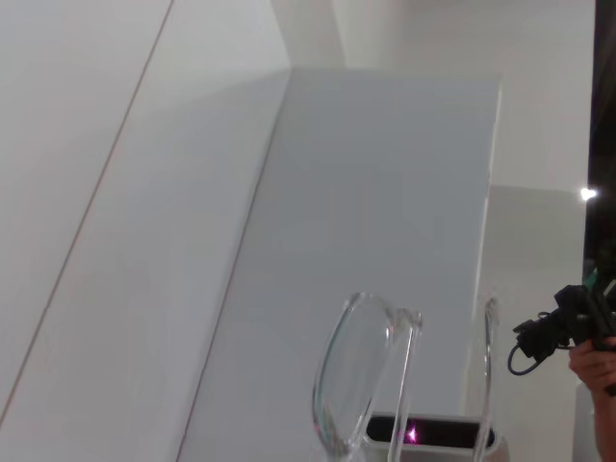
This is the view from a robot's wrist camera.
- depth check: the spot at (159, 368) beyond the spot at (476, 136)? (yes/no)
- no
- What's the range from the camera to the spot at (320, 192) (centimeters)? Say it as you would aloud.
- one hundred one centimetres
- Which has the lower depth value, the spot at (52, 184) or the spot at (514, 405)?
- the spot at (52, 184)
- Which sits in front relative to the camera, the spot at (269, 381) or the spot at (581, 177)?
- the spot at (269, 381)
